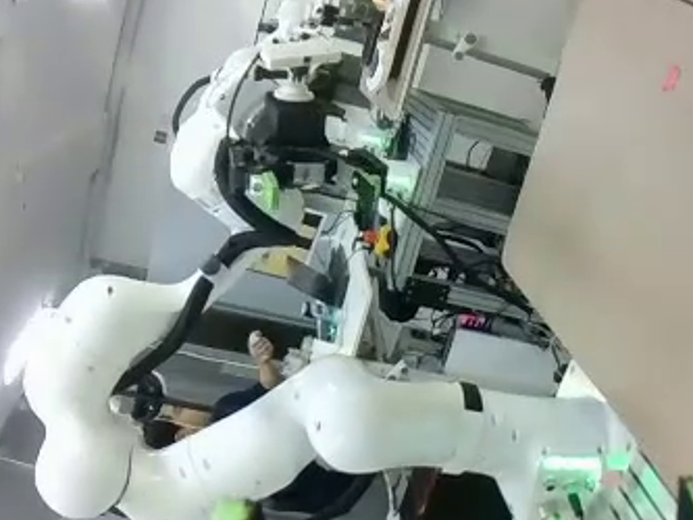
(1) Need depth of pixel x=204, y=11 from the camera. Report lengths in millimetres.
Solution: ~5627 mm
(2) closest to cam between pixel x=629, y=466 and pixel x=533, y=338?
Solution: Pixel x=629, y=466
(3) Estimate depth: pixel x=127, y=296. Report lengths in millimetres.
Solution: ~903 mm
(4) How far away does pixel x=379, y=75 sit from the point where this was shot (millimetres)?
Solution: ~2259 mm
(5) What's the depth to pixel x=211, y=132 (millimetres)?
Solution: ~813 mm
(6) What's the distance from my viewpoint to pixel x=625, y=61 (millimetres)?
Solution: ~784 mm
